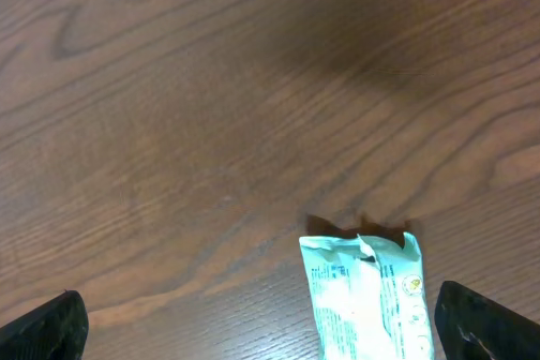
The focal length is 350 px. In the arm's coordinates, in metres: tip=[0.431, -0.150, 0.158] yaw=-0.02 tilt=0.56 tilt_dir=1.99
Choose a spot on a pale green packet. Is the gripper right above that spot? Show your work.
Pale green packet: at (364, 273)
Where the gripper would land: (310, 257)
Error right in the picture ~ 0.034 m
Error up in the picture ~ -0.008 m
Picture right, in the arm's axes = (cos(yaw), sin(yaw)) = (cos(-0.02), sin(-0.02)) = (1.000, -0.020)
Picture up, in the arm's axes = (-sin(yaw), cos(yaw)) = (0.020, 1.000)
Move = error right * picture right + error up * picture up = 0.034 * (1.000, -0.020) + (-0.008) * (0.020, 1.000) = (0.034, -0.009) m
Goal = tip + move = (0.431, -0.150) + (0.034, -0.009) = (0.465, -0.159) m
Length of the move = sqrt(0.034**2 + (-0.009)**2) = 0.035 m
Lined up (within 0.02 m)? 0.035 >= 0.02, so no
